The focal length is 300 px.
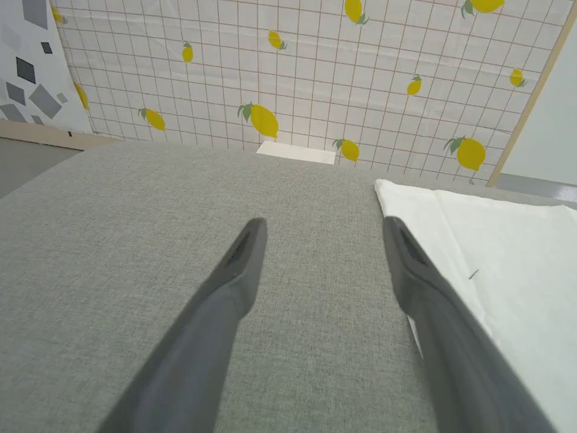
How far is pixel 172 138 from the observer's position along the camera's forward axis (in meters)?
0.907

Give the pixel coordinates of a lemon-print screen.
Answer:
(290,90)

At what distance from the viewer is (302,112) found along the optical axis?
2.555 ft

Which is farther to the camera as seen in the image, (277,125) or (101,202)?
(277,125)

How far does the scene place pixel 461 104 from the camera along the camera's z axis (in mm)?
677

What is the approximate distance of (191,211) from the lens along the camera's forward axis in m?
0.260

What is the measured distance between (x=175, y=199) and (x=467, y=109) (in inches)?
28.26

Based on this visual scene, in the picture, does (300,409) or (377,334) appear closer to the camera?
(300,409)

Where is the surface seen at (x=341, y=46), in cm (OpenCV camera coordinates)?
(12.0, -39.5, 66.4)

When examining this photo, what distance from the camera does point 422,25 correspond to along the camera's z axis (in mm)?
602

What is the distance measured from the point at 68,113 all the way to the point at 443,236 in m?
1.100

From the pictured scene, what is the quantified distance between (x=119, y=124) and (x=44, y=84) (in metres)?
0.230

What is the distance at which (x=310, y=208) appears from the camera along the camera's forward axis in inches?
10.52

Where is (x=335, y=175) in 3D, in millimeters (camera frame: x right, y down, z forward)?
(51, -46, 324)

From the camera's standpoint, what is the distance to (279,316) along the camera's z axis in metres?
0.181

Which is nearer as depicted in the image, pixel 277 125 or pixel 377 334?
pixel 377 334

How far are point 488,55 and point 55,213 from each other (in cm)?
80.7

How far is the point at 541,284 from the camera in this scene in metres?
0.203
